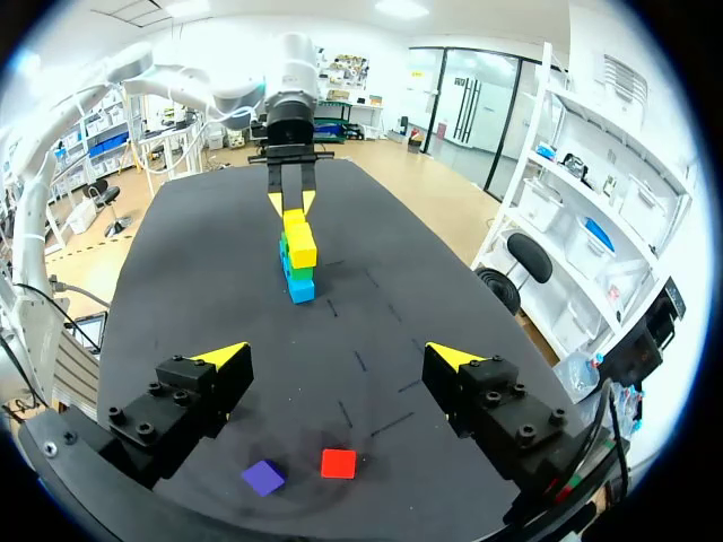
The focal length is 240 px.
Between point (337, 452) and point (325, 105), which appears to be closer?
point (337, 452)

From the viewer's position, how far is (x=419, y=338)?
313mm

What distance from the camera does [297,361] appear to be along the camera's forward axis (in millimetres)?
268

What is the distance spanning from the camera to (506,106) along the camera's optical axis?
92.60 inches

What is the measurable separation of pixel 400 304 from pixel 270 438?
26.2 cm

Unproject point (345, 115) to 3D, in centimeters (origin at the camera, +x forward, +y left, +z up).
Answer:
(379.2, 3.2, 272.9)

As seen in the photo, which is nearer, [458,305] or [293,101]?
[293,101]

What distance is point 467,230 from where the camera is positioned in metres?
2.131

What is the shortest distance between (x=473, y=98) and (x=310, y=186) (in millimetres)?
4195

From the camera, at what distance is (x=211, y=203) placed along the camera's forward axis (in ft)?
1.681

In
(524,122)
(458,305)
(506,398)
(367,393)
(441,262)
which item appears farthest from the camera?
(524,122)

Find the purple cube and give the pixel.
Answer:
(263, 477)

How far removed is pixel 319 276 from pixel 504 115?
3865mm

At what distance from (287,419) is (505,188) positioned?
382.3 centimetres

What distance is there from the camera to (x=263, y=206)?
0.522 meters

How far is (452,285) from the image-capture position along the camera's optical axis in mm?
401

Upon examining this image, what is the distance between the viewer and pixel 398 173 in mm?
3024

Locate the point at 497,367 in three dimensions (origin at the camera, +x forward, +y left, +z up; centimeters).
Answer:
(6.2, -5.0, -3.4)
